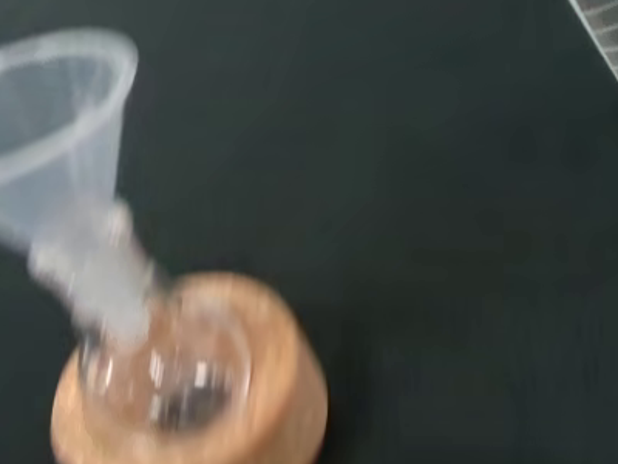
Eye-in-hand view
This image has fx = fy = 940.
How far back is the black cloth near 428,211 relative to the small round-bottom flask near 164,376, as seen by the camera?
About 7.0 cm.
distance camera the spot at 614,228
Approximately 30.5 cm.
What's the length of the vector from the black cloth near 428,211 to the spot at 558,348?
Roughly 7.6 cm in a straight line.
How far are the small round-bottom flask near 164,376 and the spot at 275,208 from each other?
Straight line: 11.2 cm.
Tell me the distance from the viewpoint to the spot at 558,348.
I'd estimate 28.0 cm.
Where along the depth axis is the spot at 153,460, counting from the camera?
That's 25.8 cm.
Which is more close to camera, the spot at 275,208 or the spot at 14,25?
I'd say the spot at 275,208.
Could you estimate how far the spot at 601,449 is from the camera?
Roughly 25.5 cm from the viewpoint.
